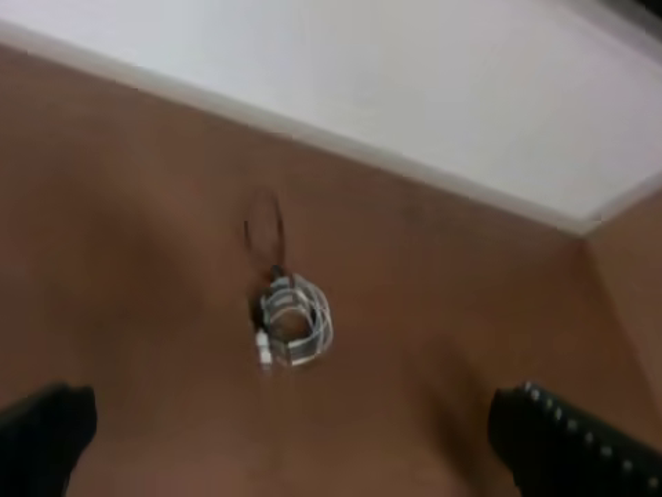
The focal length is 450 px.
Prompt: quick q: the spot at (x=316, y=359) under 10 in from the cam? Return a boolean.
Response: false

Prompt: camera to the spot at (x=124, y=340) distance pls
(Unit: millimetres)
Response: It's about 467 mm away.

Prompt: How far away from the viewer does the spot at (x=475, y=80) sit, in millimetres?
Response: I'd say 714 mm.

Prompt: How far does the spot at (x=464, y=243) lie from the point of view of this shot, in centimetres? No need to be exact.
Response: Looks like 86 cm.

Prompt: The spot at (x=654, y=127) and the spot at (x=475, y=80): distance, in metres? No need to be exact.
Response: roughly 0.38 m

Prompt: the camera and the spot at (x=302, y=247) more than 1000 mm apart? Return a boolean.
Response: false

